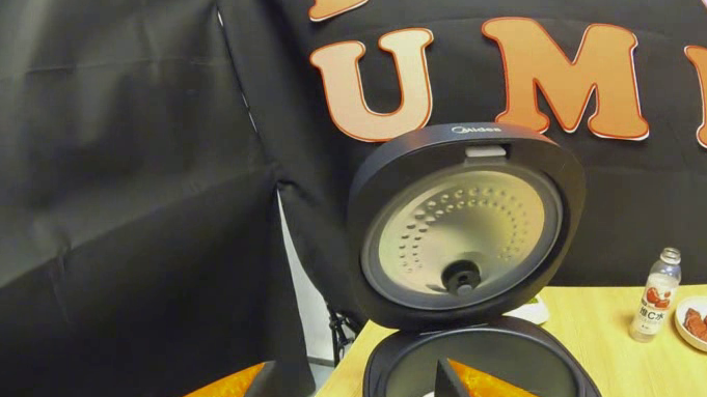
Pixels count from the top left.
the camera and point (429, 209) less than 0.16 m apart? No.
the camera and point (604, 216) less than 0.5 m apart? No.
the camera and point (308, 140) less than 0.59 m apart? No.
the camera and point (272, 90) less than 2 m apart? Yes.
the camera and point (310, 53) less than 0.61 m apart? No.
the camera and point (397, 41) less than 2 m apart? Yes.
